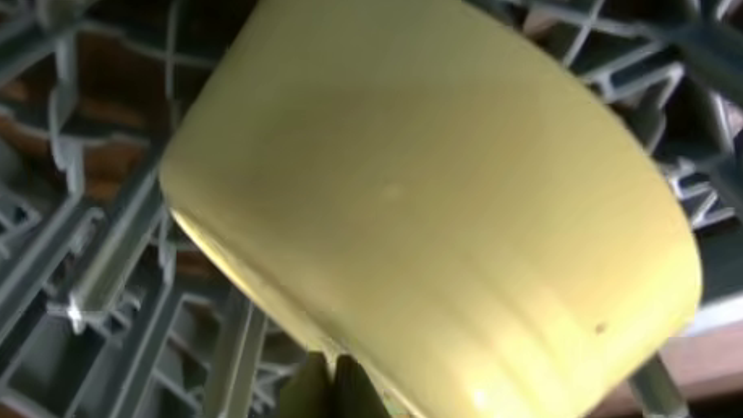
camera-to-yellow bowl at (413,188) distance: 8.9 cm
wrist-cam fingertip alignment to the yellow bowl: 1.5 cm to the right; 3.4 cm up
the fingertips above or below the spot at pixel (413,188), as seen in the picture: below
